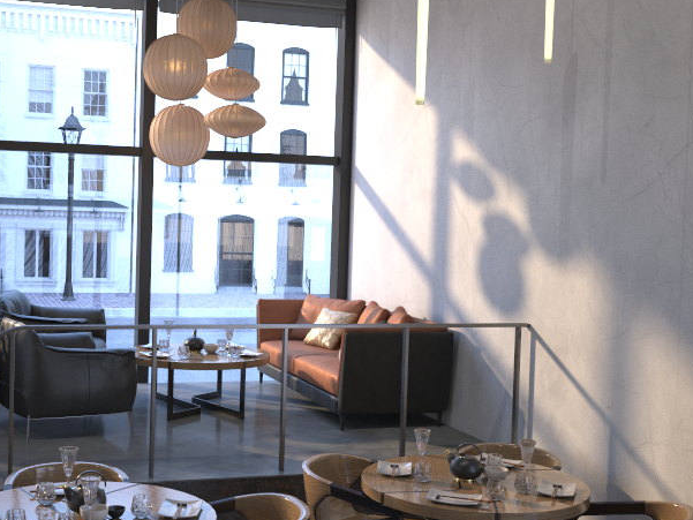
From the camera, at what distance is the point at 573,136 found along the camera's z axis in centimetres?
605

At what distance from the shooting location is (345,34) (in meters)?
9.26

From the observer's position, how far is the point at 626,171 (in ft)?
18.3

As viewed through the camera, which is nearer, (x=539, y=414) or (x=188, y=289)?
(x=539, y=414)

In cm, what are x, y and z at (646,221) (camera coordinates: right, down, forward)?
(155, -20, 542)

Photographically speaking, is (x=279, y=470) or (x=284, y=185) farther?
(x=284, y=185)

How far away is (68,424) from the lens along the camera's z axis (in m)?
6.94

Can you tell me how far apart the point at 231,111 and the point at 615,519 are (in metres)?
3.83

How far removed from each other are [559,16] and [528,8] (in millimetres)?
378

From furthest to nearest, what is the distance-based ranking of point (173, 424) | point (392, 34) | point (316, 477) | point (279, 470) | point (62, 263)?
1. point (62, 263)
2. point (392, 34)
3. point (173, 424)
4. point (279, 470)
5. point (316, 477)

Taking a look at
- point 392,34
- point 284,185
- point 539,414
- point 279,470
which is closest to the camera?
point 279,470

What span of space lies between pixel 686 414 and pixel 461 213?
8.54 feet

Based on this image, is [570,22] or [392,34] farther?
[392,34]

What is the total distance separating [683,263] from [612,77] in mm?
1173

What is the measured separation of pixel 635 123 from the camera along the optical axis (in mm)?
5513

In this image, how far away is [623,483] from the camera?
5.58m

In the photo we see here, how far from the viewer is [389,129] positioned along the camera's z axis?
8.56m

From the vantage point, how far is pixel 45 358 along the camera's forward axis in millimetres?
6373

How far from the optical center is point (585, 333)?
592 centimetres

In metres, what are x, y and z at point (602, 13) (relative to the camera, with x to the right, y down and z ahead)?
(1.43, -1.38, 5.80)

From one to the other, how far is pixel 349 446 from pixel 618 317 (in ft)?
6.50

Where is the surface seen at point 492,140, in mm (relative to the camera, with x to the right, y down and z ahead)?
(979, -806, 6932)

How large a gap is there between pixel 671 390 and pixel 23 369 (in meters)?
3.84
